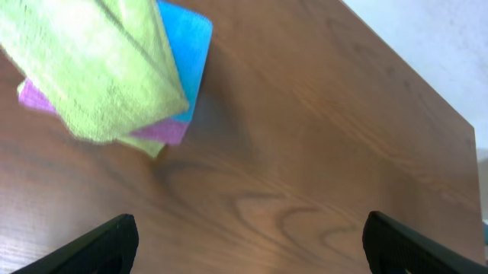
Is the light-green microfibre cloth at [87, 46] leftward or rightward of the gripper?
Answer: Left, no doubt.
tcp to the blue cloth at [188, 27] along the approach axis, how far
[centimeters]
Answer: The blue cloth at [188, 27] is 24.6 centimeters ahead.
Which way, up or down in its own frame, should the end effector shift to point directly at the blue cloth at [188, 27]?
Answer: You'd move up.
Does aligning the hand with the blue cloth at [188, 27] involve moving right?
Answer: No.
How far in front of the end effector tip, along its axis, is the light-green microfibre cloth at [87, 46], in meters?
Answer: 0.148 meters ahead.
